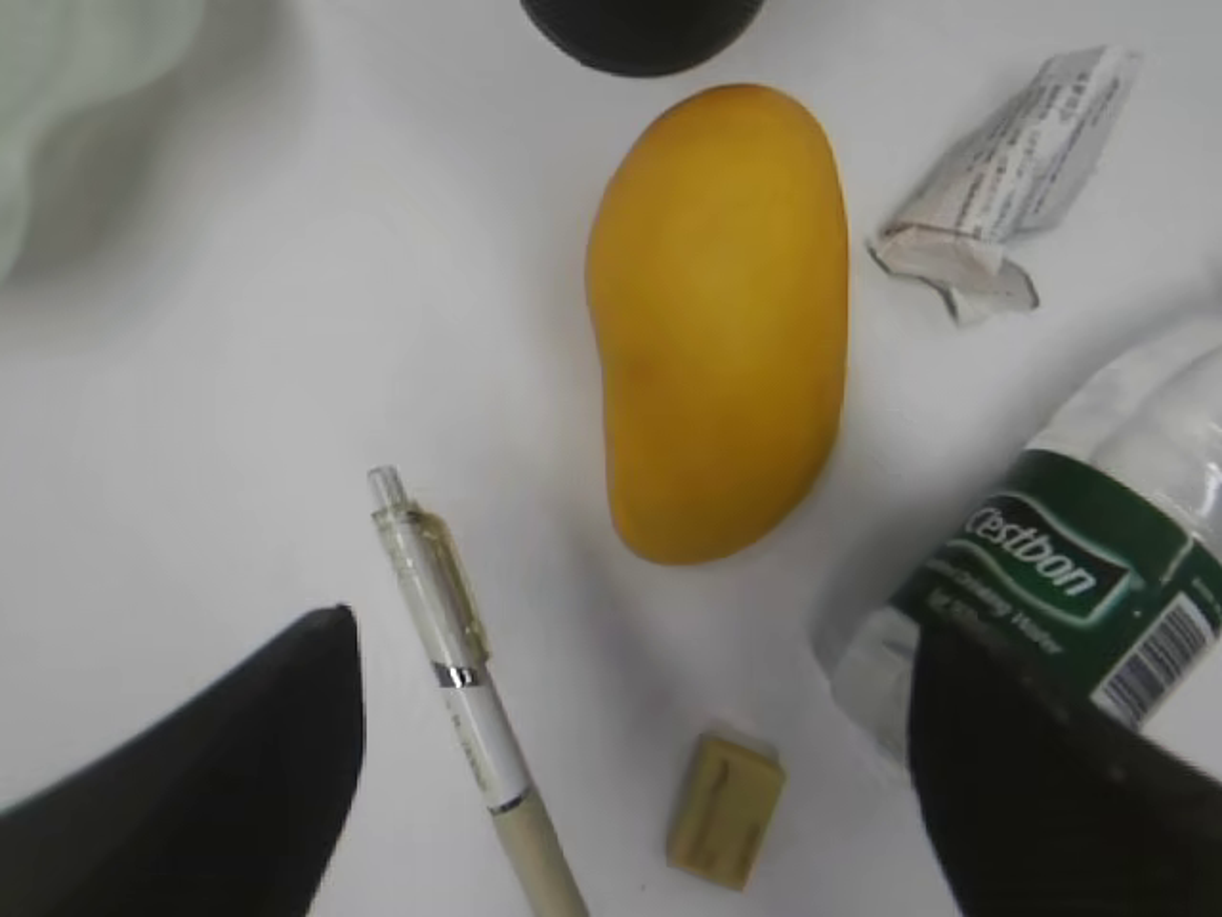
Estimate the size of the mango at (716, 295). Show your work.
Physical span ≈ 11.3 cm
Endpoints: (716, 88), (716, 558)
Span in the image = 558 - 88 = 470 px
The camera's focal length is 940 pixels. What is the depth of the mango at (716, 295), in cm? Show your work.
Depth = focal length · physical span / span in the image = 940 · 11.3 / 470 = 22.6 cm
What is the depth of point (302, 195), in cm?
26.0
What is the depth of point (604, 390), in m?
0.238
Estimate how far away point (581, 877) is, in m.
0.253
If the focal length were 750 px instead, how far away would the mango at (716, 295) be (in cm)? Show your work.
Depth = focal length · physical span / span in the image = 750 · 11.3 / 470 = 18.0 cm
